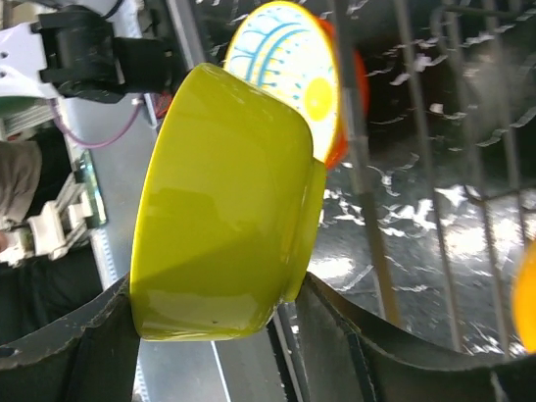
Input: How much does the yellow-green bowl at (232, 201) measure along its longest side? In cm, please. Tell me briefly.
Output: 8.6 centimeters, roughly.
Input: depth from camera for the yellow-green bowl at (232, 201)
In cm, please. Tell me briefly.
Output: About 11.0 centimeters.
